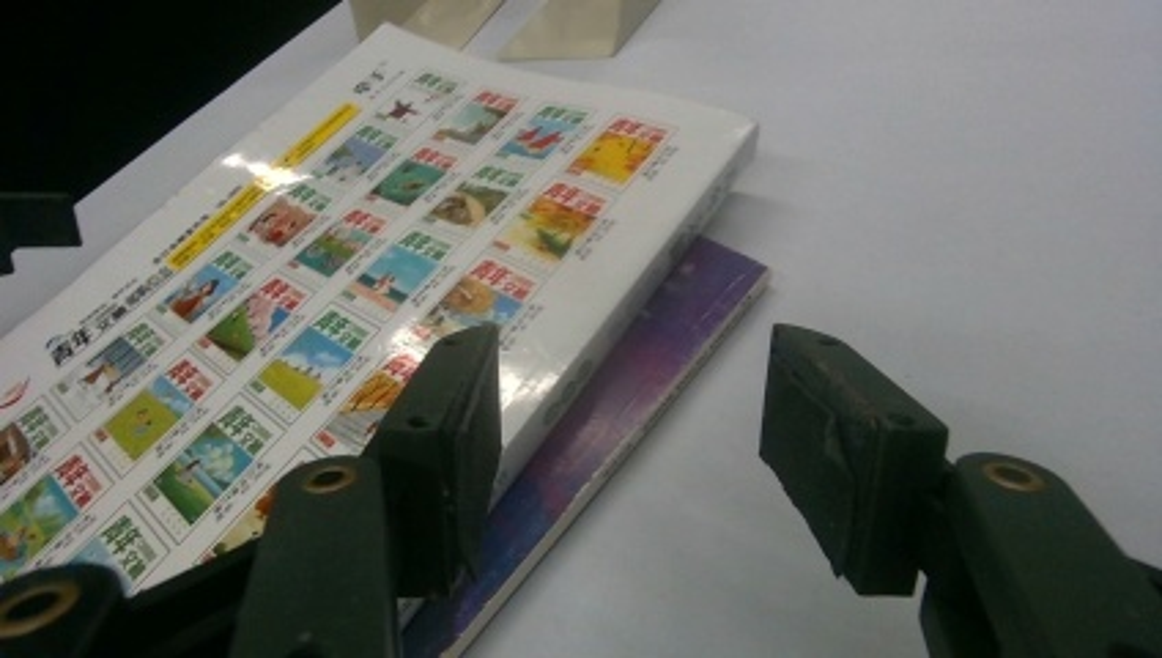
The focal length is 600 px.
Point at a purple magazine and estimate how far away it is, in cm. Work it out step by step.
Position in the image: (716, 281)
Edge pixels: (551, 433), (607, 477)
Apparent size = √((607 − 551)² + (477 − 433)²) = 71 px
Actual size ≈ 1.9 cm
Distance = focal length × actual size / apparent size = 600 × 1.9 / 71 = 16.1 cm
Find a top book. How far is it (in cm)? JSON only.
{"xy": [461, 193], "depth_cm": 20.2}
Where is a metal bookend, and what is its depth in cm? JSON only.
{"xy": [579, 28], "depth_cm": 33.8}
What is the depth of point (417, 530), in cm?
7.2
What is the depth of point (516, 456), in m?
0.151
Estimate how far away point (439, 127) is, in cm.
22.4
